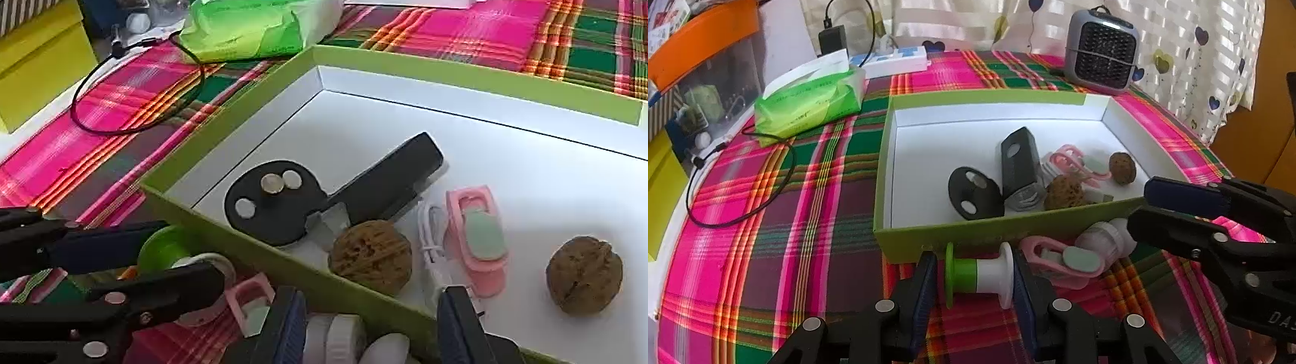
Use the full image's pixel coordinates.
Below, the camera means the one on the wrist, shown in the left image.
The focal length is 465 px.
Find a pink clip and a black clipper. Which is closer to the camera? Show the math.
Pink clip: pixel (480, 244), depth ≈ 16.6 cm
Black clipper: pixel (370, 184), depth ≈ 19.7 cm
Depths: 16.6 < 19.7
Closer to the camera: pink clip
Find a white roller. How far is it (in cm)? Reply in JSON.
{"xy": [363, 353], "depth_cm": 14.6}
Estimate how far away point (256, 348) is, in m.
0.092
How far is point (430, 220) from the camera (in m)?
0.198
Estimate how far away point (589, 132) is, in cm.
22.2
